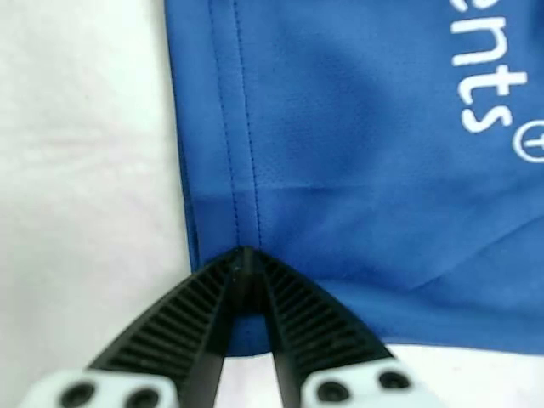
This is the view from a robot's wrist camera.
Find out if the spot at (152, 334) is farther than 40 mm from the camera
yes

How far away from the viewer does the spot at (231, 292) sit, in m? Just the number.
0.107

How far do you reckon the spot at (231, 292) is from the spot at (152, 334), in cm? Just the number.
2.5

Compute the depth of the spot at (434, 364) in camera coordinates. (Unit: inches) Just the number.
5.0

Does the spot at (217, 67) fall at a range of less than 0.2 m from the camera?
yes

